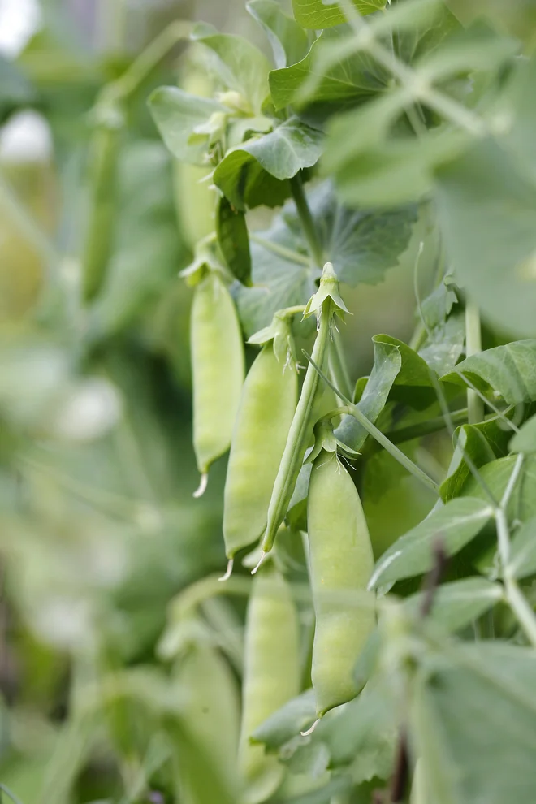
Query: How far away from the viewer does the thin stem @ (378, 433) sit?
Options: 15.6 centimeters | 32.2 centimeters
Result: 32.2 centimeters
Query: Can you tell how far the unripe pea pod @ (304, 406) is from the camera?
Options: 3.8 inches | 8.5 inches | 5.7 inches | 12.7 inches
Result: 12.7 inches
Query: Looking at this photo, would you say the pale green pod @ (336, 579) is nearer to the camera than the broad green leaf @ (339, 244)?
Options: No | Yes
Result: Yes
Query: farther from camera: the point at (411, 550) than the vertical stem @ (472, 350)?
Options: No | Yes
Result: No
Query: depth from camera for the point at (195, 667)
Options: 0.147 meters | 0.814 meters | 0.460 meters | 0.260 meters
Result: 0.460 meters
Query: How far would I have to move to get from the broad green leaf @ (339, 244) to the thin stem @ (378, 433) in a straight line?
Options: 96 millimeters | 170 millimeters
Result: 96 millimeters
